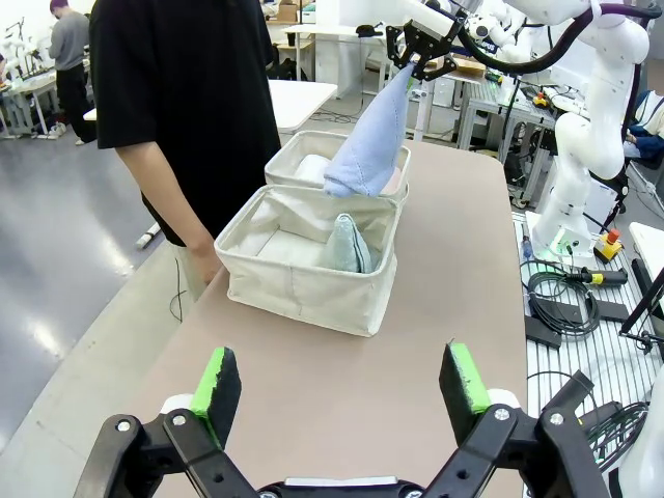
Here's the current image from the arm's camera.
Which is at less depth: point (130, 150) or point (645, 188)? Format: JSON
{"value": "point (130, 150)"}
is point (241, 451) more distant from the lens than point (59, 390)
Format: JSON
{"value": false}
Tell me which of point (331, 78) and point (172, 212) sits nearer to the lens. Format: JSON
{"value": "point (172, 212)"}
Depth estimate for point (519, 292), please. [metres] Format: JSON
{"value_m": 0.693}
